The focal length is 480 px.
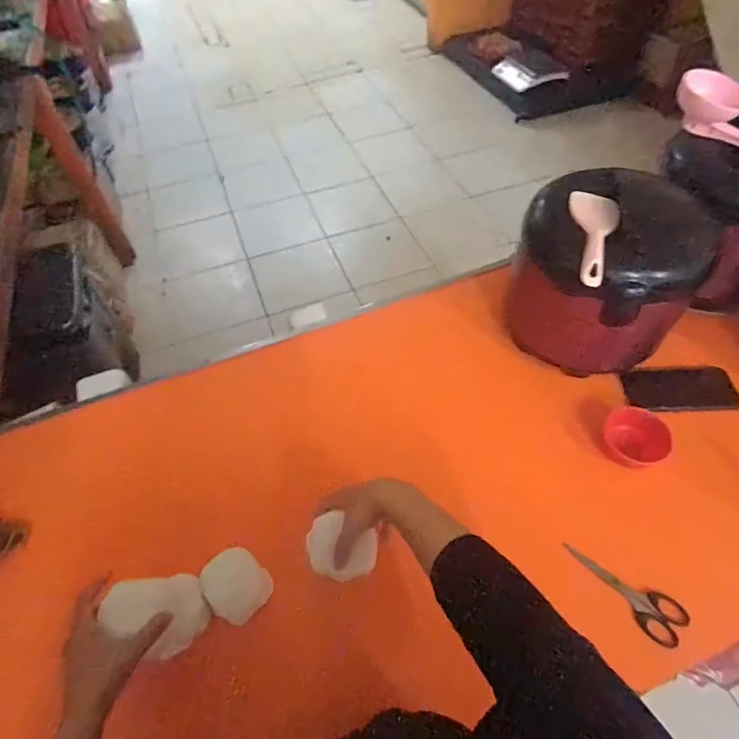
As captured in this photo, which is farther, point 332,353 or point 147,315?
point 147,315

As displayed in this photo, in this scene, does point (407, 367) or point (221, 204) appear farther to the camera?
point (221, 204)

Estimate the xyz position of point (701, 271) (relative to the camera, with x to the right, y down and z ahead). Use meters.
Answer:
(0.465, -0.137, 0.666)

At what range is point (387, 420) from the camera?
94.4 centimetres

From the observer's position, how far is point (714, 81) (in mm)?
702

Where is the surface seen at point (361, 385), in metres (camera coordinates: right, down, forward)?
(-0.015, 0.032, 0.942)

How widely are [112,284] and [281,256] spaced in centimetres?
77.7

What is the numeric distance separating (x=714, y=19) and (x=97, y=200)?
8.321ft

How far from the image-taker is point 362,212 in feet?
8.43

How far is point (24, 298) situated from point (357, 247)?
4.968ft

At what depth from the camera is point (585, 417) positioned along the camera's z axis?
80.6 cm

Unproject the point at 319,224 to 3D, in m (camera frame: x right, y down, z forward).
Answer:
(-0.274, -0.794, 2.608)

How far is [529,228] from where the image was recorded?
0.75 metres

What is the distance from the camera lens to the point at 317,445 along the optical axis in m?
0.96

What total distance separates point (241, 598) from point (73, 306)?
1156 mm

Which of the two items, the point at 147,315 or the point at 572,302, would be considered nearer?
the point at 572,302

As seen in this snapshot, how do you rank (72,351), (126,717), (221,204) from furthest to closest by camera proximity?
(221,204) → (72,351) → (126,717)

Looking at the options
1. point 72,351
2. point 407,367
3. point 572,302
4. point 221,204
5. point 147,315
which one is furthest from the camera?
point 221,204

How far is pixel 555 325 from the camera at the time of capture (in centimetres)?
79.4

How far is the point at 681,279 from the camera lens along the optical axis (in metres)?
0.68

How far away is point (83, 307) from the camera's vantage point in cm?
142.1

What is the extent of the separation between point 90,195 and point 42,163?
0.693 feet

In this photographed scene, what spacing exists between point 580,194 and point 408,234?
172.7 centimetres
